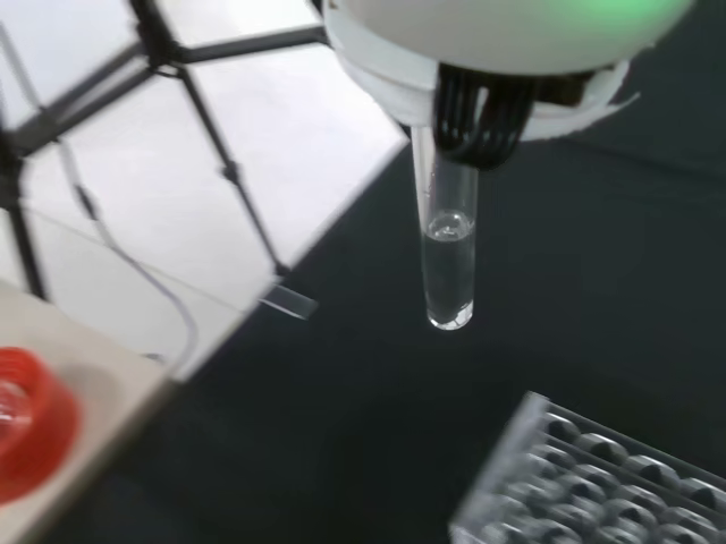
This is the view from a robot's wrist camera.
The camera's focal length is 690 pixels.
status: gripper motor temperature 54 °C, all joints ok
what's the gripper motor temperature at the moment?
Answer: the gripper motor is at 54 °C.
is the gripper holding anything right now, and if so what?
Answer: yes, it's holding a clear tube with some clear liquid in it.
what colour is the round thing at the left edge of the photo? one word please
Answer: red
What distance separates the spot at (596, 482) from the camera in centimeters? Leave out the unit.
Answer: 37.6
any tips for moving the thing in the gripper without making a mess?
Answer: keep it upright and move it slowly with a gentle grip so the liquid doesn't spill and the tube doesn't crack.
